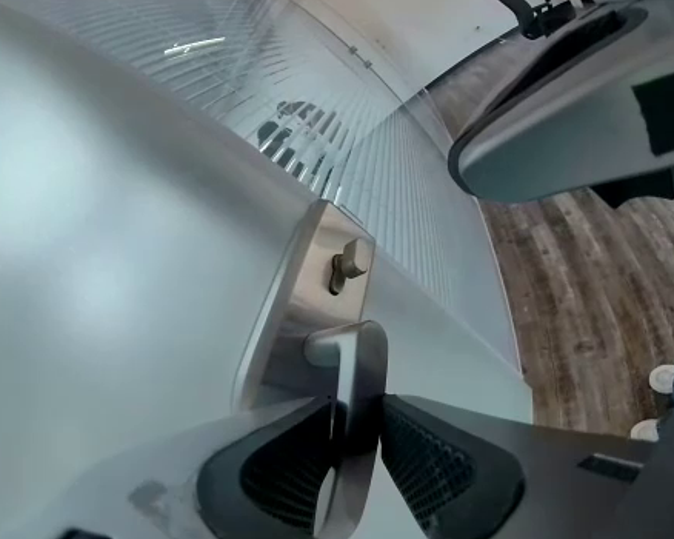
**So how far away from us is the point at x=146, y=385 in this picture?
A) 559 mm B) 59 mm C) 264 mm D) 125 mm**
D

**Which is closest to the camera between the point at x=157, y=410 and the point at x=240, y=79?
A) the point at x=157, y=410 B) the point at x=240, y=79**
A

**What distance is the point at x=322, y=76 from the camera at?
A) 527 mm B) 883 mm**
A

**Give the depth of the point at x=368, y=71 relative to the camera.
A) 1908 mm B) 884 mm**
B

